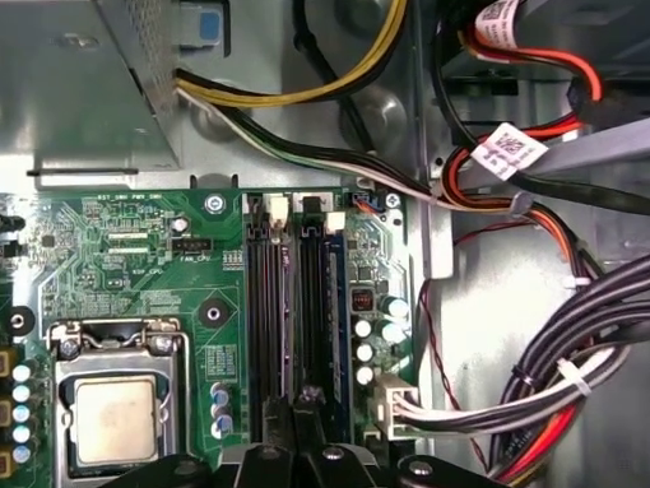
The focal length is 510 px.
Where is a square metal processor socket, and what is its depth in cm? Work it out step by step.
Location: (116, 409)
Opposite edges: (113, 378), (117, 464)
Size in the image = √((117 - 113)² + (464 - 378)²) = 86 px
Actual size ≈ 3.2 cm
Distance = focal length × actual size / size in the image = 510 × 3.2 / 86 = 19.0 cm
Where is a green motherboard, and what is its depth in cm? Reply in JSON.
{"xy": [54, 342], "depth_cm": 19.0}
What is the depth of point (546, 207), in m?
0.196
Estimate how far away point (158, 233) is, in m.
0.200
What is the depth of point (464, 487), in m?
0.093
